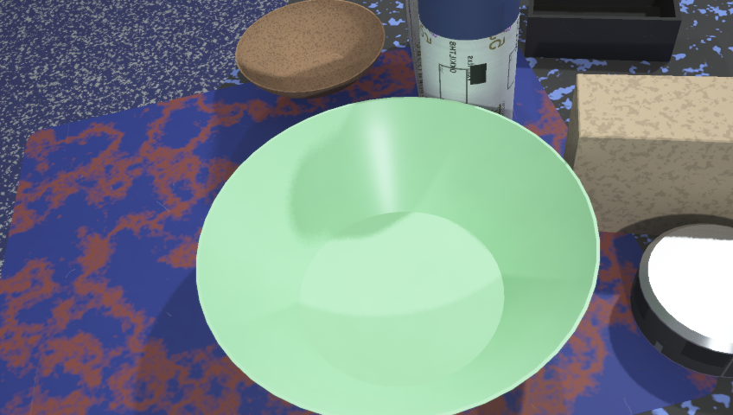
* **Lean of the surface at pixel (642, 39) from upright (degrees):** 0
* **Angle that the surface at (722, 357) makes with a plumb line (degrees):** 0
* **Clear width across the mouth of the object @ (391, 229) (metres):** 0.216
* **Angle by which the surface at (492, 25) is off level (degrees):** 90
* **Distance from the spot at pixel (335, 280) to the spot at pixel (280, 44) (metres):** 0.251
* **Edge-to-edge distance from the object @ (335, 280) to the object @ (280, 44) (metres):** 0.072
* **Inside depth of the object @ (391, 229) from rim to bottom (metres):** 0.063
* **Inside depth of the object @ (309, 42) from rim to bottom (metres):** 0.032
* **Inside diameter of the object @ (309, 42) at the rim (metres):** 0.121
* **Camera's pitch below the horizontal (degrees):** 50
